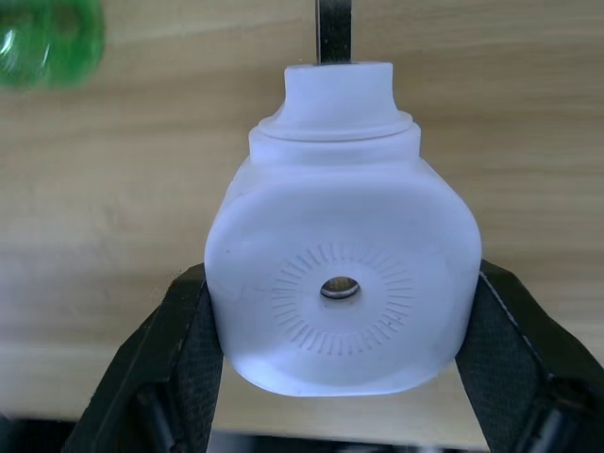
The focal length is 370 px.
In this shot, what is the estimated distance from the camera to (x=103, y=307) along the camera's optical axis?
182mm

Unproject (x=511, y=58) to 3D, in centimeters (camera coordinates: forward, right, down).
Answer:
(11.3, 6.4, -5.2)

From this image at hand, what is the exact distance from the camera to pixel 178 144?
140 mm

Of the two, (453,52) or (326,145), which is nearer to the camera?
(326,145)

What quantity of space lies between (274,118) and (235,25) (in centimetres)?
7.0

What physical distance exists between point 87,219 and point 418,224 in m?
0.149

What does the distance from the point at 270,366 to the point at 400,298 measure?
1.30 inches

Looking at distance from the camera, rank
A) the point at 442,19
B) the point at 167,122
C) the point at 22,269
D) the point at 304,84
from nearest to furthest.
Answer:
1. the point at 304,84
2. the point at 442,19
3. the point at 167,122
4. the point at 22,269

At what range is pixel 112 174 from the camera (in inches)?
5.94

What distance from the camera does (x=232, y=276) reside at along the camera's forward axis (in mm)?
75

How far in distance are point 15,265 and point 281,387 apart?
0.545ft

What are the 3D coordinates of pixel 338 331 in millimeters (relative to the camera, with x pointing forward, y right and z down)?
(82, 8, 23)

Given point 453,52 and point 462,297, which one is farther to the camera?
point 453,52

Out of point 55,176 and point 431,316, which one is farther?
point 55,176

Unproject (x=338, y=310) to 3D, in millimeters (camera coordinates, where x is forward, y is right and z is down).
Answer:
(81, 8, 18)

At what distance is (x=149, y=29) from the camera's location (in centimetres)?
12.7

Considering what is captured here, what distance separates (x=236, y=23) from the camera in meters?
0.122

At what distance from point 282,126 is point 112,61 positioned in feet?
0.324

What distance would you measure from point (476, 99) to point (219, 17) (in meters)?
0.088

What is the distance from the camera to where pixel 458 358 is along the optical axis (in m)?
0.088

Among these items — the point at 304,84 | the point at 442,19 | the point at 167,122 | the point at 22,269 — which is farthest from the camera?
the point at 22,269

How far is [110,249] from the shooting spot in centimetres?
16.7

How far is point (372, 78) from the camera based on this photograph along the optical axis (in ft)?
0.218
